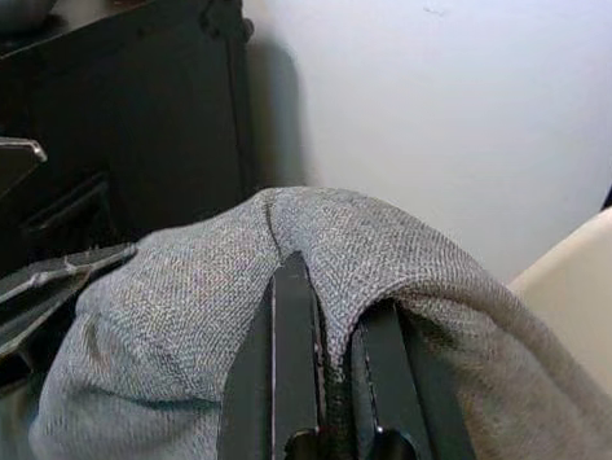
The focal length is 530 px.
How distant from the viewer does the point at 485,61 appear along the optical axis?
45.8cm

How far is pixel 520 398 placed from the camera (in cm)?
9.8

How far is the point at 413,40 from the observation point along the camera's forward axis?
491 mm

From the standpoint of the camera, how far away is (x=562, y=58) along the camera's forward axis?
414 mm

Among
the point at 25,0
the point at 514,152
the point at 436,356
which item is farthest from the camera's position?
the point at 514,152

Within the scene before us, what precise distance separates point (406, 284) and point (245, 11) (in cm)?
57.8

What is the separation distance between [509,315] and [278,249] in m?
0.05

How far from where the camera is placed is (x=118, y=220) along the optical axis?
0.47m

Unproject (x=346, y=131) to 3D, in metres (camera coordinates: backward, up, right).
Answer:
(-0.611, 0.116, 0.047)

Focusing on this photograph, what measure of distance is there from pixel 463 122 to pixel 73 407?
46.6 centimetres

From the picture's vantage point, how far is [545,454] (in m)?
0.10

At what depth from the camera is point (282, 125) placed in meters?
0.68

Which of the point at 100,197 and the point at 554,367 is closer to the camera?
the point at 554,367

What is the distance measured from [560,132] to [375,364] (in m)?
0.44

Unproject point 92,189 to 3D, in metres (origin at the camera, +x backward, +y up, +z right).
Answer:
(-0.431, 0.034, -0.180)

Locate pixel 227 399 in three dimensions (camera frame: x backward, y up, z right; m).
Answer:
(-0.074, -0.024, -0.011)

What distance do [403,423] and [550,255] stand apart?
35.7cm

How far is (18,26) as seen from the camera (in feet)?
1.17

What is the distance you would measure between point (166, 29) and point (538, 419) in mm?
437

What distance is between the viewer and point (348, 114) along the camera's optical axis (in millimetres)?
595

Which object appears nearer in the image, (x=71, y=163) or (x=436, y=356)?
(x=436, y=356)

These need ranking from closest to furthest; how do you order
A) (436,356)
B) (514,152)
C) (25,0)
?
1. (436,356)
2. (25,0)
3. (514,152)

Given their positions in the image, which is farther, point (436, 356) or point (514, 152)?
point (514, 152)
